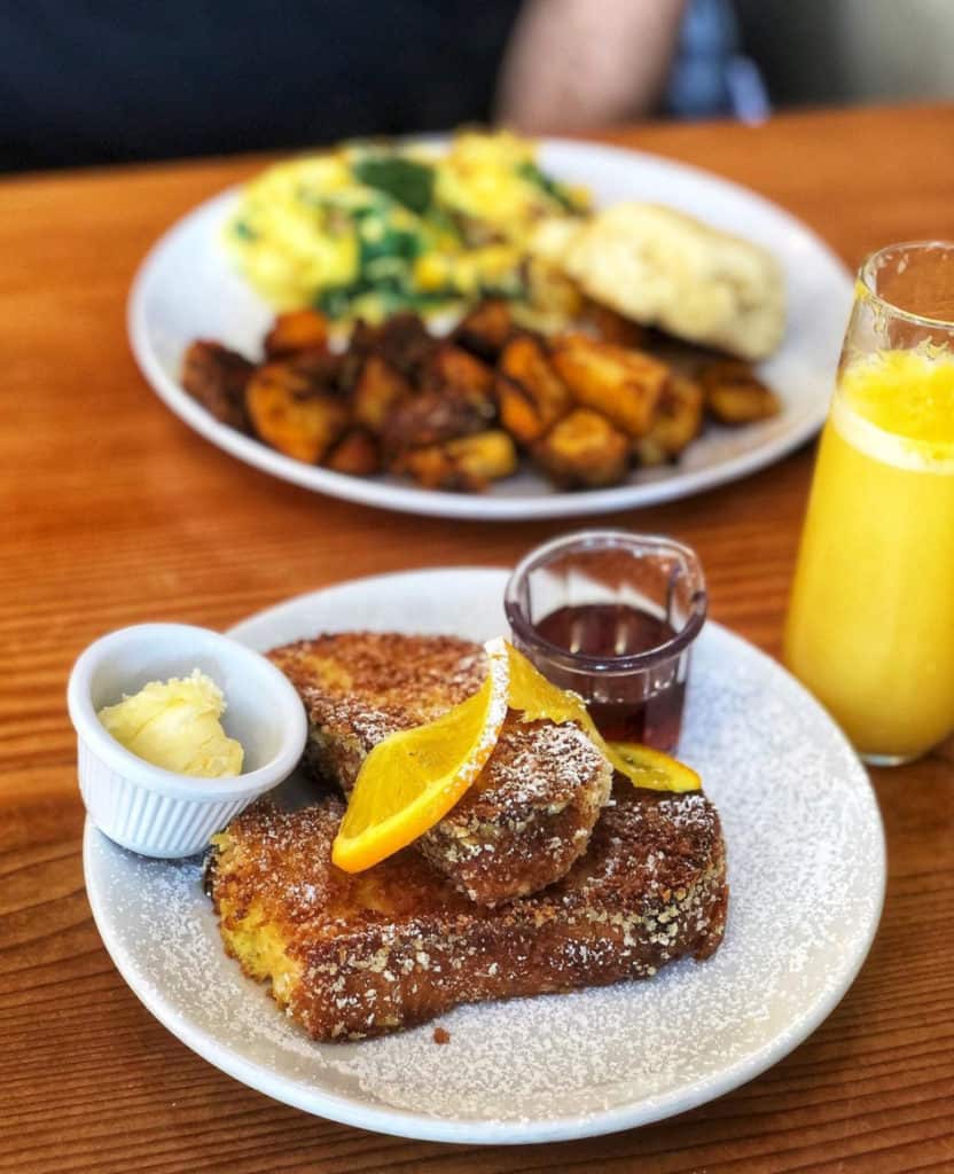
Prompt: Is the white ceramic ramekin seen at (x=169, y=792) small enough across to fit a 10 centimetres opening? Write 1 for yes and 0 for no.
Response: 1

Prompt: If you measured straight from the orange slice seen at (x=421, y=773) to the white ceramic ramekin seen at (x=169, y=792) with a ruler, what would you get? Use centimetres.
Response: 6.7 centimetres

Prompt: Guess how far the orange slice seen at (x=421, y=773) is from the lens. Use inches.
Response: 20.2 inches

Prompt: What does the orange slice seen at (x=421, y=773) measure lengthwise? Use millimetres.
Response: 73 millimetres

